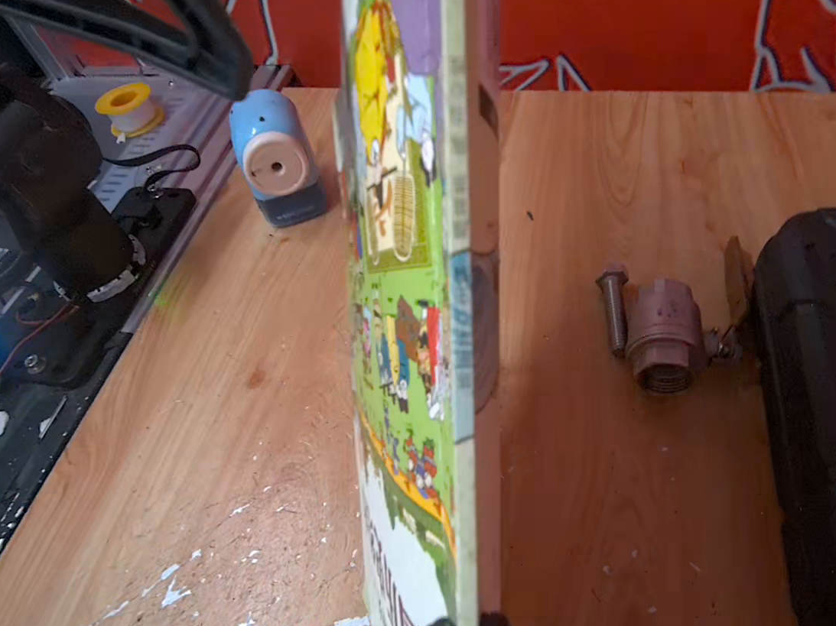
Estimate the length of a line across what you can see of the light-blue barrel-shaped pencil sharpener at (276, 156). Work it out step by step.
True size ≈ 5.4 cm
Edges: (242, 169), (309, 144)
Size in the image = √((309 − 242)² + (169 − 144)²) = 72 px
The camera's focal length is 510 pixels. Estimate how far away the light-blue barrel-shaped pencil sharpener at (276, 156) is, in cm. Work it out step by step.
Depth = focal length × true size ÷ size in the image = 510 × 5.4 ÷ 72 = 38.2 cm
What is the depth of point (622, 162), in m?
0.46
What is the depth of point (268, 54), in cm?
60.3
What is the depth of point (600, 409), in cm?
33.2
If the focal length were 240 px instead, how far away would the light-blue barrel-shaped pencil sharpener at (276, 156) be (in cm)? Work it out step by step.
Depth = focal length × true size ÷ size in the image = 240 × 5.4 ÷ 72 = 18.0 cm
